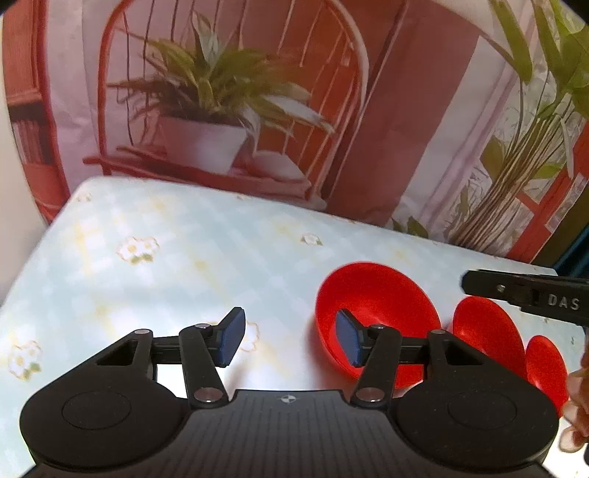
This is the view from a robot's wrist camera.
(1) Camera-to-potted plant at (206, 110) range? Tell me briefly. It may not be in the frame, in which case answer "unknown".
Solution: Approximately 330 mm.
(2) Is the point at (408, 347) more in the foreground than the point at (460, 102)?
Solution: yep
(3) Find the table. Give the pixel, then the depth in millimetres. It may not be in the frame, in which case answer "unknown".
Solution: (183, 249), 258 mm
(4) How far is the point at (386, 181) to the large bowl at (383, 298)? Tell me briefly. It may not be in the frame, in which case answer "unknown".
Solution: Somewhere around 212 mm.
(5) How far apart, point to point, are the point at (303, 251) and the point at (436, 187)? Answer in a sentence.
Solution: My estimate is 244 mm.
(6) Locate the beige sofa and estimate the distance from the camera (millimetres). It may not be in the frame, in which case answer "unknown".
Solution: unknown
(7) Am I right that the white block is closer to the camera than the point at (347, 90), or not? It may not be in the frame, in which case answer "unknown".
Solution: unknown
